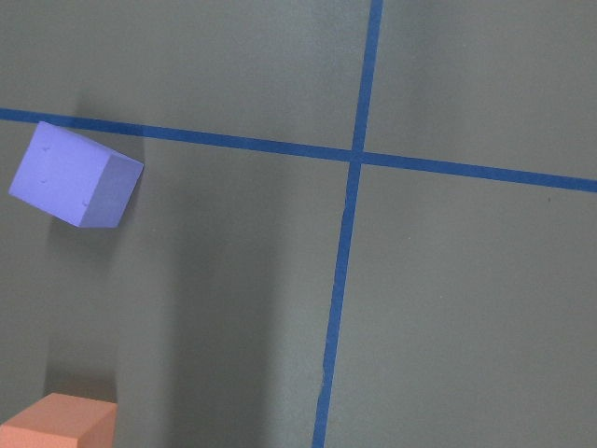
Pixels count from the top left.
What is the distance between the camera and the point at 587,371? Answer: 357 millimeters
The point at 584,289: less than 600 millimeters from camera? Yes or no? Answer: yes
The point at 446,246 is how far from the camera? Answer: 363 millimeters
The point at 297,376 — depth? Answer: 369 millimeters
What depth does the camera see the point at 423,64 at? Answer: 364 millimeters
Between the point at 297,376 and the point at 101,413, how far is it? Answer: 166 millimeters
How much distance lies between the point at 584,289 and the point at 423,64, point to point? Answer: 232 millimeters
